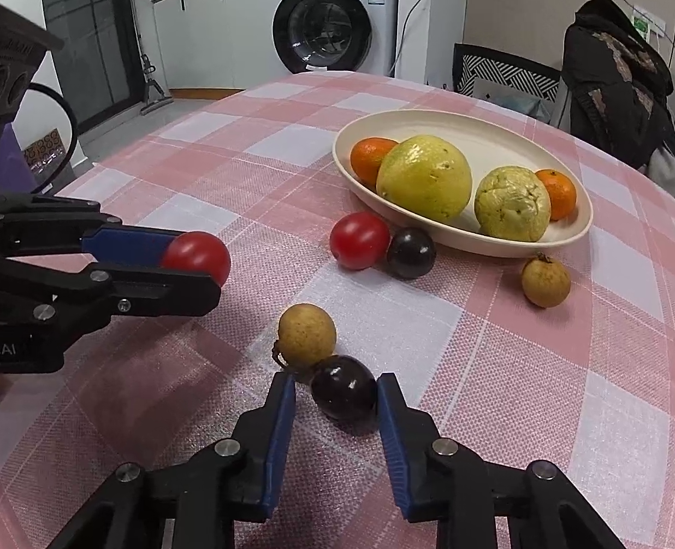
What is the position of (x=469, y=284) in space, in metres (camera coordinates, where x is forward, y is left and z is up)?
(0.171, -0.071, -0.004)

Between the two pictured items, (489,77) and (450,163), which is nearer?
(450,163)

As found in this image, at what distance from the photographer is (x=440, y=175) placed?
0.158 metres

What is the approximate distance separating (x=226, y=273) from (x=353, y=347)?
0.210 ft

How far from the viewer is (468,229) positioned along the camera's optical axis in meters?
0.199

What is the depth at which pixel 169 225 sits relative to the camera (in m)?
0.212

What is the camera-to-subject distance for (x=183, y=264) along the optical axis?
0.127 m

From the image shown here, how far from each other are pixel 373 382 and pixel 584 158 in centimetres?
40.5

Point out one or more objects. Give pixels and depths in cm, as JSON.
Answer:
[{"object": "dark plum", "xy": [344, 388], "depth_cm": 11.0}, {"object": "brown fruit", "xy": [306, 334], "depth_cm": 12.4}]

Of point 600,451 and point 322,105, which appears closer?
point 600,451

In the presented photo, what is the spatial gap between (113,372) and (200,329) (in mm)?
52

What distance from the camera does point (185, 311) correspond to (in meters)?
0.122

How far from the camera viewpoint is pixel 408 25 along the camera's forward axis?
99.1 cm

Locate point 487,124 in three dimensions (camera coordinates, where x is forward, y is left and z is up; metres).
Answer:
(0.276, -0.143, 0.146)

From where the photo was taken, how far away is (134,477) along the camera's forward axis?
5.7 cm

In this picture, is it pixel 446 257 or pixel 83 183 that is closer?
pixel 446 257

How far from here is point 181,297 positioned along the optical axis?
0.118 meters

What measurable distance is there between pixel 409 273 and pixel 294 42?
1.514m
